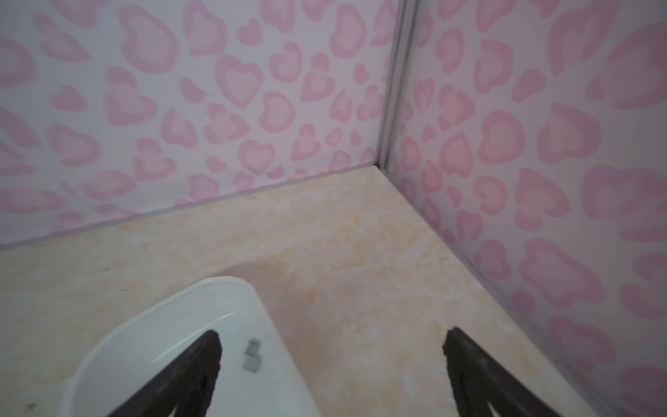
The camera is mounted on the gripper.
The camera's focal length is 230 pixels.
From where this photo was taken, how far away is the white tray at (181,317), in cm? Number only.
26.3

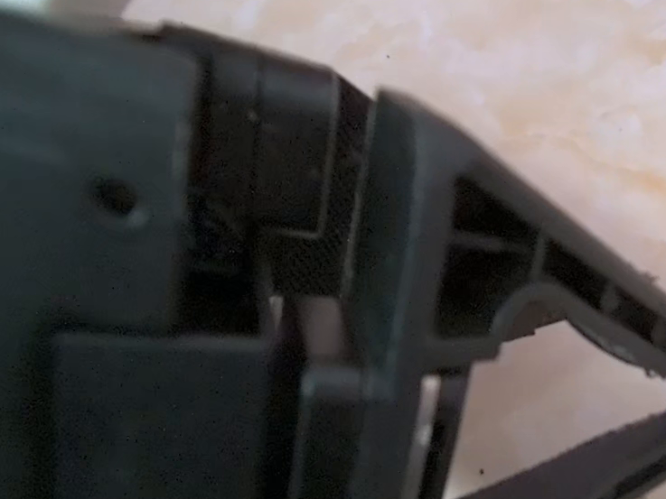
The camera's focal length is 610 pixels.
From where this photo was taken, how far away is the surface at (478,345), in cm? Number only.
5.8

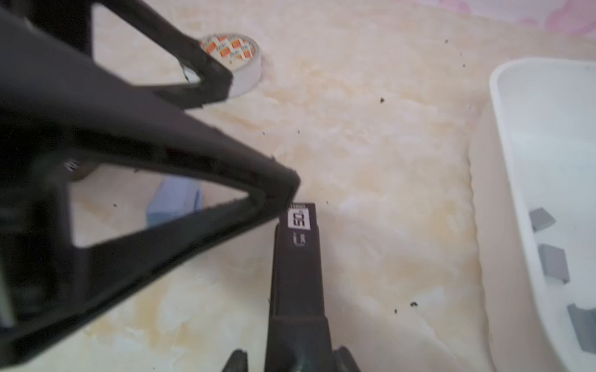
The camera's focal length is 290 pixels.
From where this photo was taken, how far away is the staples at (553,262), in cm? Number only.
19.5

